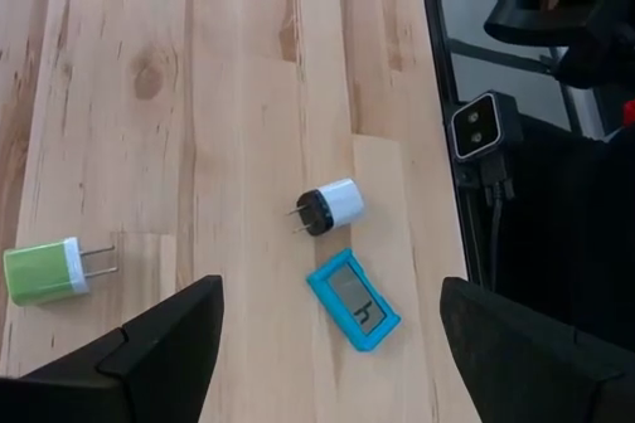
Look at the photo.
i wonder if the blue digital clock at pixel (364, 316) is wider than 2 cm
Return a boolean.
true
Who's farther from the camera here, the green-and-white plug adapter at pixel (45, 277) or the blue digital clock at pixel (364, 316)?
the blue digital clock
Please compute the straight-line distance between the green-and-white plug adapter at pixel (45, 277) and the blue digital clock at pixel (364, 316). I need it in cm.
19.0 cm
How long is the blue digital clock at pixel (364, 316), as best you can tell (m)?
0.062 m
